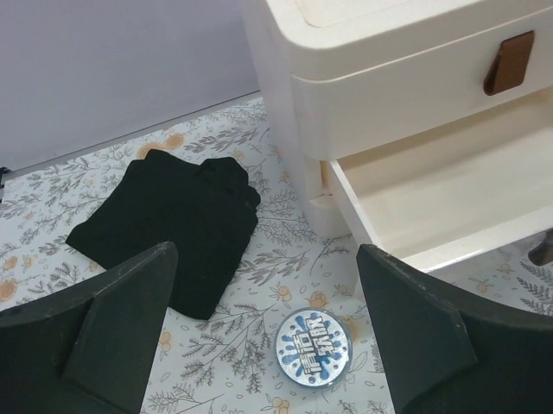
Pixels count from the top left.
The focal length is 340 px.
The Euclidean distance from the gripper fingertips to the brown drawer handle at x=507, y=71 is 7.7 inches.
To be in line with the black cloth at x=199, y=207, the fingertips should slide 3.3 inches to the left.
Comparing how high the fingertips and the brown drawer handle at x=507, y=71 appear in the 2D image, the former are lower.
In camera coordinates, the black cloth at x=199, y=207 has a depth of 15.9 inches.
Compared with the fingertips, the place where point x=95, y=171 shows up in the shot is higher.
